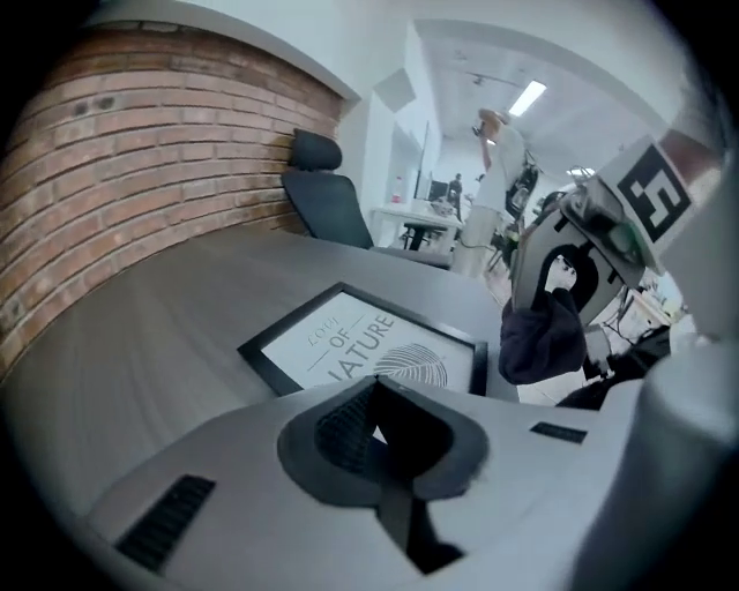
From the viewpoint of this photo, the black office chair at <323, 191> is 71.6 cm away.
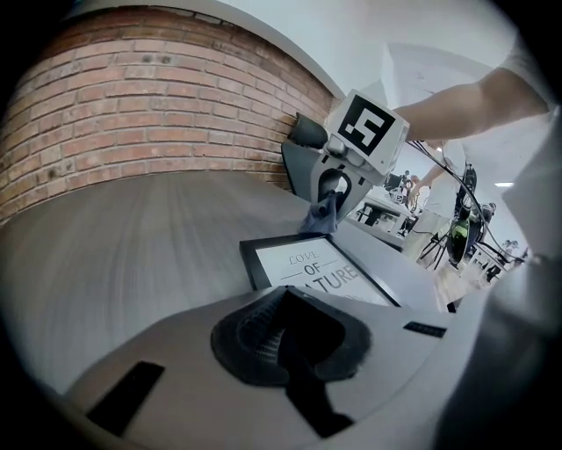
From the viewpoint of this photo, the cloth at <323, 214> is 20.4 cm away.
